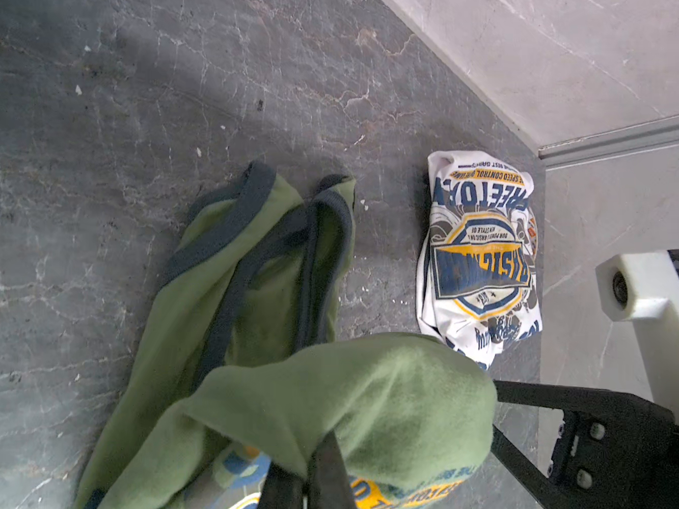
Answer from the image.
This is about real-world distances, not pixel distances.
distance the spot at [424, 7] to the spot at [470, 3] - 50 millimetres
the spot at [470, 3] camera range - 403 millimetres
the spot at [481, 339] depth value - 390 millimetres
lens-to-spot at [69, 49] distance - 178 millimetres
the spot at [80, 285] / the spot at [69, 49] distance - 125 millimetres
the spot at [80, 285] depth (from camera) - 178 millimetres
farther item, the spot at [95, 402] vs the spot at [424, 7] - The spot at [424, 7]
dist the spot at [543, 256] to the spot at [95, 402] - 721 millimetres
